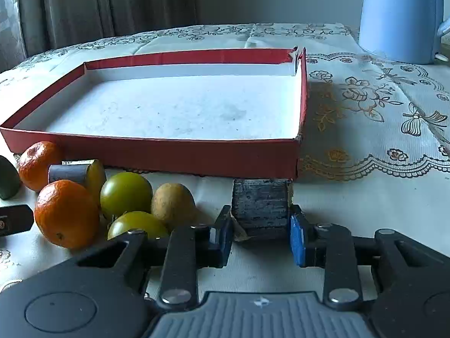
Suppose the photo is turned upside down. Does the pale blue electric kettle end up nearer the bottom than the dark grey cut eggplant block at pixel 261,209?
yes
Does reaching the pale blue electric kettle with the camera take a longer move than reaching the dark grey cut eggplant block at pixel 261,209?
yes
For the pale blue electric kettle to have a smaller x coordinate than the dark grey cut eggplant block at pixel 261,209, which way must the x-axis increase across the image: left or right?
left
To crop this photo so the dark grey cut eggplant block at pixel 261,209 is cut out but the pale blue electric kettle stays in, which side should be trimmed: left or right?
left
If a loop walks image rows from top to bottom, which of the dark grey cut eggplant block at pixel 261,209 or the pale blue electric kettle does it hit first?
the pale blue electric kettle
